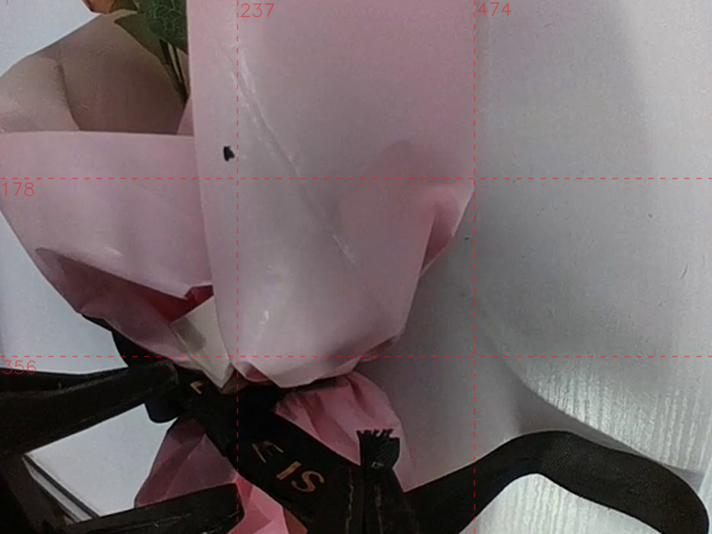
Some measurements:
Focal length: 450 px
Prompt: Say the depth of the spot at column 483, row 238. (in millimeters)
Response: Approximately 151 mm

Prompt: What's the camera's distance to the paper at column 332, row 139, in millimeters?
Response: Approximately 87 mm

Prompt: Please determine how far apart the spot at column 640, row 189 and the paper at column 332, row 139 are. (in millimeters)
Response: Approximately 104 mm

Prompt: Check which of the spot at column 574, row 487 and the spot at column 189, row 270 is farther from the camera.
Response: The spot at column 574, row 487

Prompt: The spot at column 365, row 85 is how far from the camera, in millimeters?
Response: Approximately 87 mm

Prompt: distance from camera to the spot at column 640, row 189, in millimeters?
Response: Approximately 125 mm

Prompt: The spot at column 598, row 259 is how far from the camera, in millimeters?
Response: Approximately 134 mm

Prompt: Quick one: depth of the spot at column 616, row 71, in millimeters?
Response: Approximately 123 mm

